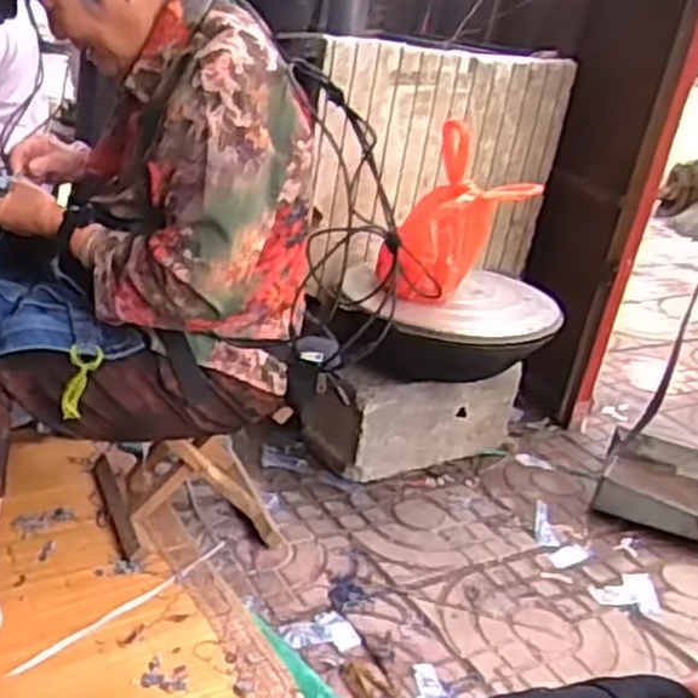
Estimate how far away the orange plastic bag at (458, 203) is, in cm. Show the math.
Endpoints: (470, 151), (375, 272)
Real size: about 24.9 cm
Apparent size = sqrt((470 - 375)^2 + (272 - 151)^2) = 154 px
Focal length: about 850 px
Depth = focal length * real size / apparent size = 850 * 24.9 / 154 = 137.4 cm
